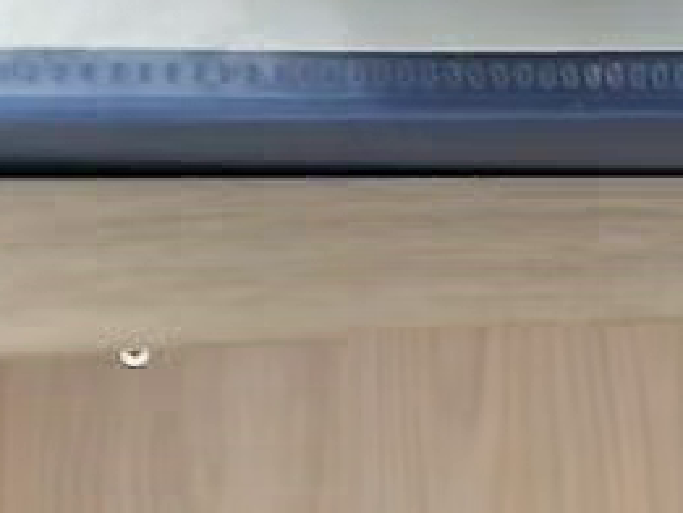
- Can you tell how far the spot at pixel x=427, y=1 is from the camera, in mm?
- Estimated at 100mm.
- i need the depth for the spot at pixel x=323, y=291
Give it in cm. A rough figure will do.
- 11cm, roughly.
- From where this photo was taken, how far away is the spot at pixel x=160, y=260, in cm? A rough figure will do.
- That's 11cm.
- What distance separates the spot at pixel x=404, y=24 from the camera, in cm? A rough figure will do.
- I'd estimate 10cm.
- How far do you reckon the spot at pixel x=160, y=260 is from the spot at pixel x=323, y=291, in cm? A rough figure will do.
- My estimate is 2cm.
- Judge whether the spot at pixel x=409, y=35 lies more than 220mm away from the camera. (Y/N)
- N.
